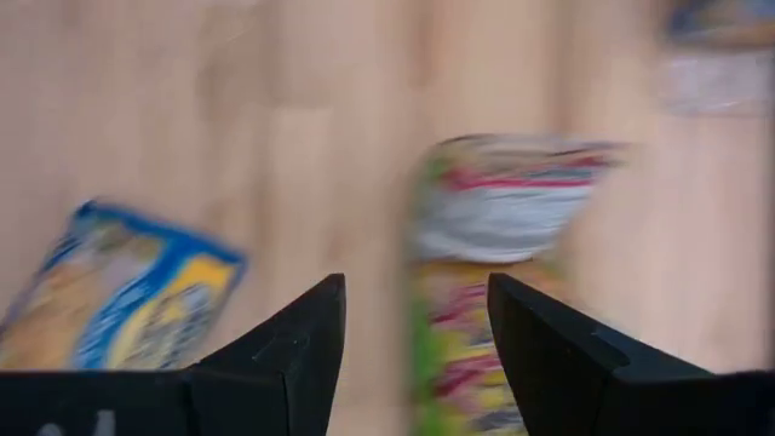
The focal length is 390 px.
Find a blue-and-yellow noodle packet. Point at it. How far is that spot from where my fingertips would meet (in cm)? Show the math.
Where the fingertips would meet: pixel (423, 288), depth ≈ 10.9 cm
Blue-and-yellow noodle packet: pixel (116, 309), depth ≈ 27.3 cm
Ahead = object depth − fingertip depth = 27.3 − 10.9 = 16.4 cm
Right of the fingertips ≈ -19.9 cm
Down from the fingertips ≈ 4.3 cm
Straight-line distance = √(ahead² + right² + down²) = √(16.4² + (-19.9)² + 4.3²) = 26.1 cm
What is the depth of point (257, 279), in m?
0.316
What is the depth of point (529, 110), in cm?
36.3
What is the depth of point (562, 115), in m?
0.370
